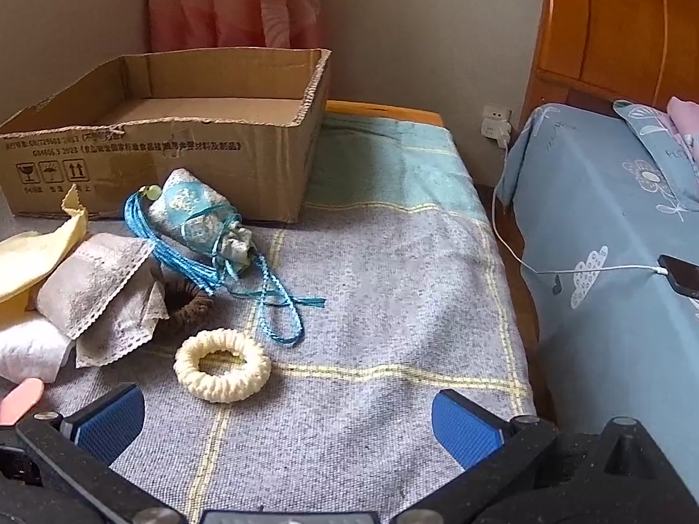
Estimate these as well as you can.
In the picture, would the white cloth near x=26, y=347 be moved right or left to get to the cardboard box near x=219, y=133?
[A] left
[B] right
[B]

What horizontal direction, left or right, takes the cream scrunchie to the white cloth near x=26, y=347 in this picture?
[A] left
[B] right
[A]

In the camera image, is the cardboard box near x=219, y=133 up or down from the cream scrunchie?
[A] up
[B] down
[A]

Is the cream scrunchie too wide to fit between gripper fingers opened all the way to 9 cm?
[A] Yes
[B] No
[B]

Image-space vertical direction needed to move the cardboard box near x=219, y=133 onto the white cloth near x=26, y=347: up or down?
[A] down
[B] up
[A]

